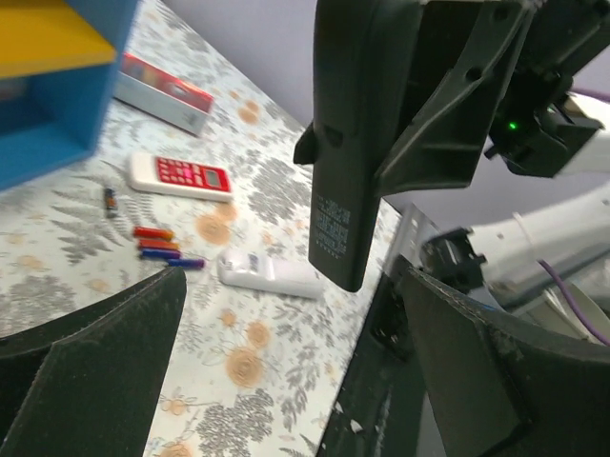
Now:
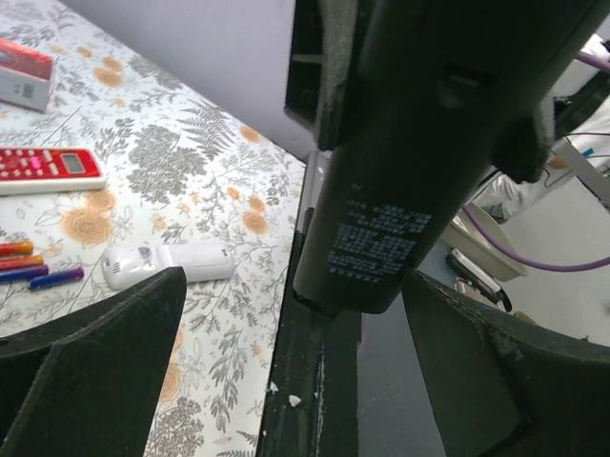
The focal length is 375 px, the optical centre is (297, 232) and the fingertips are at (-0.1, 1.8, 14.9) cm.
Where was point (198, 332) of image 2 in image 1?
[282, 338]
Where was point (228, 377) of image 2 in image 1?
[300, 384]
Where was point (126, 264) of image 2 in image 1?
[237, 265]
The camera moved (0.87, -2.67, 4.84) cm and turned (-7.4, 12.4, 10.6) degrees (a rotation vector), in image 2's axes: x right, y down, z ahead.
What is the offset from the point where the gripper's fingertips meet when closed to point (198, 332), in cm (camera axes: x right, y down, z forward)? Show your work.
Match in image 1: (282, 338)
Lens distortion: small
Without the rotation = (282, 338) rotated by (7.4, -12.4, -10.6) degrees = (216, 298)
Shift in y = 298 - 332 = -34 px
Pixels from centre = 298 - 232 = 66 px
Depth = (focal length * move down - pixels from centre * move ahead) / shift = (375 * (-2.67) - 66 * 4.84) / (-34) = (-1001.25 - 319.44) / (-34) = -1320.69 / (-34) = 38.8 cm
Right of the camera: about -10.3 cm
Down from the camera: about 10.5 cm
From the fingertips = (right, down, depth) - fingertips = (-10.3, 10.5, 38.8) - (-0.1, 1.8, 14.9) = (-10.2, 8.7, 23.9) cm
Between the fingers? no
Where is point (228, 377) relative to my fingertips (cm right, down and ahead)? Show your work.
Match in image 1: (300, 384)
Lens distortion: small
Without the rotation = (300, 384) rotated by (7.4, -12.4, -10.6) degrees = (243, 336)
Shift in y = 336 - 377 = -41 px
Pixels from centre = 336 - 232 = 104 px
Depth = (focal length * move down - pixels from centre * move ahead) / shift = (375 * (-2.67) - 104 * 4.84) / (-41) = (-1001.25 - 503.36) / (-41) = -1504.61 / (-41) = 36.7 cm
Right of the camera: about -6.8 cm
Down from the camera: about 14.3 cm
From the fingertips = (right, down, depth) - fingertips = (-6.8, 14.3, 36.7) - (-0.1, 1.8, 14.9) = (-6.7, 12.5, 21.8) cm
Between the fingers? no
